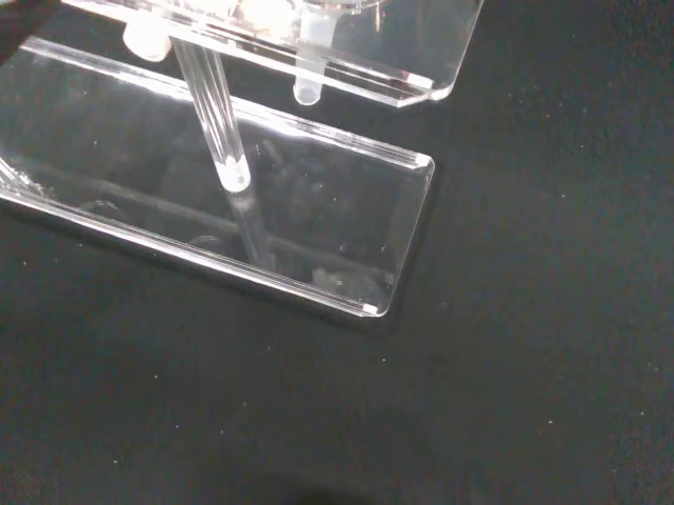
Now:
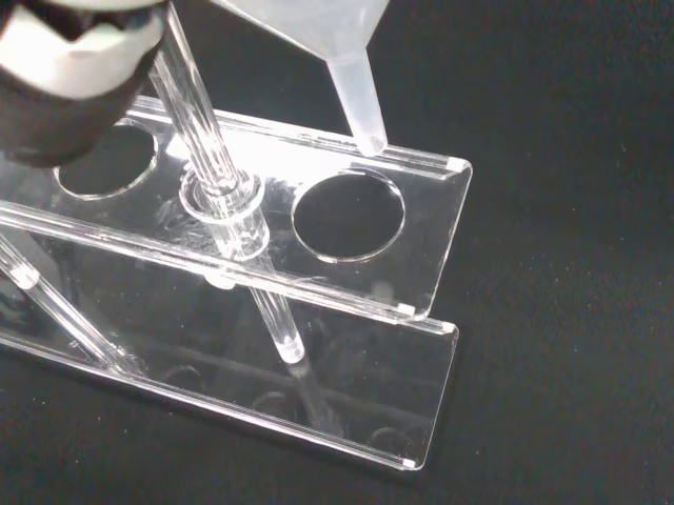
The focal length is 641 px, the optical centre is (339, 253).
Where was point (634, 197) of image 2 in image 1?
[642, 26]
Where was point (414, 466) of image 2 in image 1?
[376, 312]
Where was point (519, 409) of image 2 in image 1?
[495, 256]
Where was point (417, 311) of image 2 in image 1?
[435, 86]
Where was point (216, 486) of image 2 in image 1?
[139, 327]
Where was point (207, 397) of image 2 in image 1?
[128, 226]
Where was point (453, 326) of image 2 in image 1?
[428, 159]
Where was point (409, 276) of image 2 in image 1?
[426, 37]
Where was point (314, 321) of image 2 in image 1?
[263, 144]
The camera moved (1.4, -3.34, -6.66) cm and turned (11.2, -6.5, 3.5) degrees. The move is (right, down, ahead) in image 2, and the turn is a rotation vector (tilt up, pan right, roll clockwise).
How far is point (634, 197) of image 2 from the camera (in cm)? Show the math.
Match in image 1: (642, 26)
Lens distortion: small
With the camera's turn undone = (642, 26) rotated by (-11.2, 6.5, -3.5) degrees = (706, 130)
Shift in x = 706 − 634 = 72 px
Pixels from centre = 706 − 339 = 367 px
Depth = (focal length × move right − pixels from centre × move ahead) / shift = (641 × 1.4 − 367 × (-6.66)) / 72 = (897.4 − (-2444.22)) / 72 = 3341.62 / 72 = 46.4 cm
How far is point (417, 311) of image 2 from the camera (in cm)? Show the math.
Match in image 1: (435, 86)
Lens distortion: small
With the camera's turn undone = (435, 86) rotated by (-11.2, 6.5, -3.5) degrees = (500, 205)
Shift in y = 205 − 311 = -106 px
Pixels from centre = 205 − 253 = -48 px
Depth = (focal length × move down − pixels from centre × move ahead) / shift = (641 × (-3.34) − (-48) × (-6.66)) / (-106) = (-2140.94 − 319.68) / (-106) = -2460.62 / (-106) = 23.2 cm
